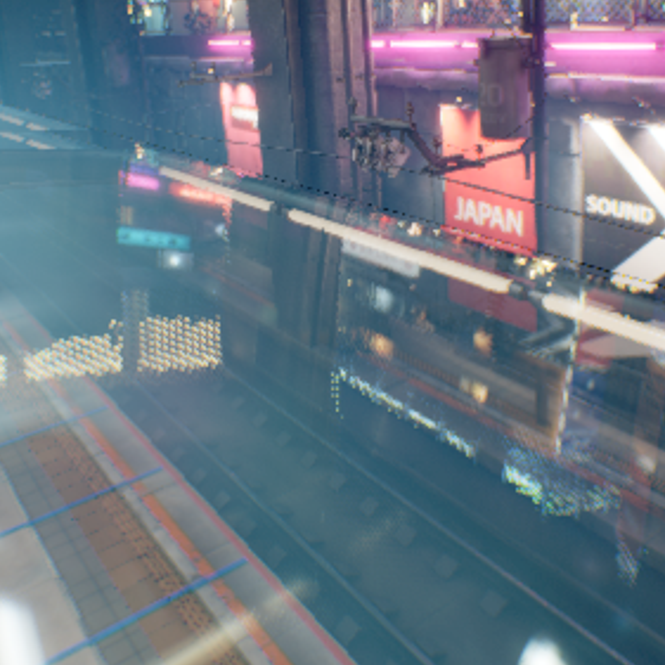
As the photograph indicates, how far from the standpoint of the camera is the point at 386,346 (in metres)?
18.1

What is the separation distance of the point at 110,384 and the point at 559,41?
535 inches

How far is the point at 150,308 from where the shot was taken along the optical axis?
24.1 meters

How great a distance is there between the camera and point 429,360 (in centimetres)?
1733

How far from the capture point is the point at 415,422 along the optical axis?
51.6 feet

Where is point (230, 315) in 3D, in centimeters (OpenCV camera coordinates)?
(-287, -63, 2163)

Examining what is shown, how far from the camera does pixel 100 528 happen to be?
12951 mm

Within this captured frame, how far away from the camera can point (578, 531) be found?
509 inches

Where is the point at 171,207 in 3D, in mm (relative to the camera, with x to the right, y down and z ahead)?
(-6487, -5209, 30074)

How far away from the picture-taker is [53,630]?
11.1 metres

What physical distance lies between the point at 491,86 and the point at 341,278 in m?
6.85

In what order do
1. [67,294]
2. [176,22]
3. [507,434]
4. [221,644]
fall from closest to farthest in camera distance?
[221,644]
[507,434]
[67,294]
[176,22]

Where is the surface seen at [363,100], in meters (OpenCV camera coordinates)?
(0.69, -5.17, 16.06)

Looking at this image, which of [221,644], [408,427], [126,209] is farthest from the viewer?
[126,209]

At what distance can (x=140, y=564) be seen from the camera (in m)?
12.2

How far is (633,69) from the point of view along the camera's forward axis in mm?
12488

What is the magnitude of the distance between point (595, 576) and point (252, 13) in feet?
41.9

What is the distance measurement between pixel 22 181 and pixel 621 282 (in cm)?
520

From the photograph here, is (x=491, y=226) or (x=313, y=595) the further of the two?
(x=491, y=226)

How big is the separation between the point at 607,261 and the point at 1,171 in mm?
10182

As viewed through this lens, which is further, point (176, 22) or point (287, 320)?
point (176, 22)

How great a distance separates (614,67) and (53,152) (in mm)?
10179

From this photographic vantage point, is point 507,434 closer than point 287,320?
Yes
